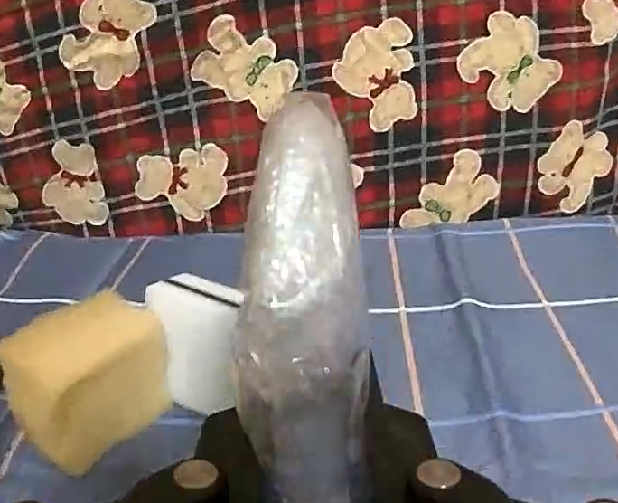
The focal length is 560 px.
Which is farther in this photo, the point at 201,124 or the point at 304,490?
the point at 201,124

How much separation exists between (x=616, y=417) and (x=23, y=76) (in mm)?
431

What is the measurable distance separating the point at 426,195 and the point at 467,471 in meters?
0.347

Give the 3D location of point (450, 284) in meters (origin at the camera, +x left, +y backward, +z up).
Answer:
(-0.088, -0.340, -0.021)

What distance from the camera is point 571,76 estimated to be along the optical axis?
0.358 meters

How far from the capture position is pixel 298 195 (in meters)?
0.091

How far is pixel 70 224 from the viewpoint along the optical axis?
0.430 meters

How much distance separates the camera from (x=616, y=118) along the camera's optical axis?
372 mm

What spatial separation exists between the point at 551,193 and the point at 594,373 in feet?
0.621

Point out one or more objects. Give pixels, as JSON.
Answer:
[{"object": "clear plastic packet", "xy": [303, 288]}]

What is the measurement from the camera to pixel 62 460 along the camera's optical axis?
0.203 metres

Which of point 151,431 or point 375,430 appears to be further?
point 151,431

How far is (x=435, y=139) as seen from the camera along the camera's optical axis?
0.392m

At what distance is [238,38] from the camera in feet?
1.170

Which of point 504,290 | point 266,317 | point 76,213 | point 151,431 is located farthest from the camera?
point 76,213

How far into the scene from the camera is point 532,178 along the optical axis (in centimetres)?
39.9

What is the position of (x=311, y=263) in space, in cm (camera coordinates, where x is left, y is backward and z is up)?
(0.0, -8.6, -0.2)

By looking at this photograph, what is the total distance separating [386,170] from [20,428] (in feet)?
0.978
